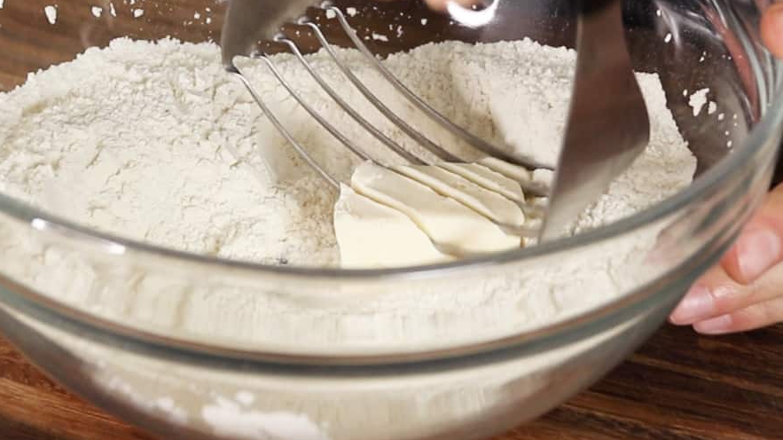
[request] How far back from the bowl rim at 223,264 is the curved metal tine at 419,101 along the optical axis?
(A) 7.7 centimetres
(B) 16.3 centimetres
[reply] B
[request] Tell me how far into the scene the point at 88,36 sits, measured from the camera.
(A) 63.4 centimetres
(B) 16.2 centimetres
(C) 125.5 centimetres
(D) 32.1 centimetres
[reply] A
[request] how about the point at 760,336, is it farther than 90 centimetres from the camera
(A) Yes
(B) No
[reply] B
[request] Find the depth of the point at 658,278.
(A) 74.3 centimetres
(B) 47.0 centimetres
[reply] B
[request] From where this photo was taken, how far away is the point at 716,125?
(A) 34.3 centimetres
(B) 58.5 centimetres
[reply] B
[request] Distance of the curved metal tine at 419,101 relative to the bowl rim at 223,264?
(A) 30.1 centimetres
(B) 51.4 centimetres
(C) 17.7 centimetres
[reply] C
